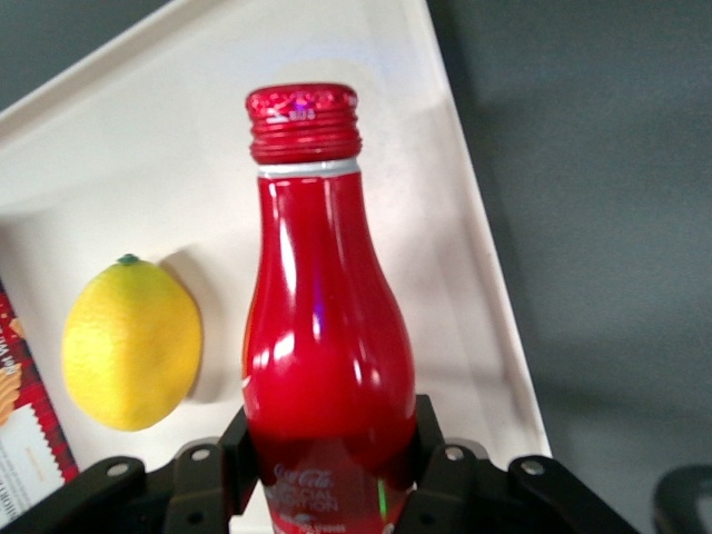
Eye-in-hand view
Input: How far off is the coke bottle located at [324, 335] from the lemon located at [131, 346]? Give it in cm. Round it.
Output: 11 centimetres
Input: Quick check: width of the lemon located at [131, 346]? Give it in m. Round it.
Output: 0.06 metres
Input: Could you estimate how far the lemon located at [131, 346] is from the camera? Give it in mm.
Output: 175 millimetres
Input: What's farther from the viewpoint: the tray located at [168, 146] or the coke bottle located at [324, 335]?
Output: The tray
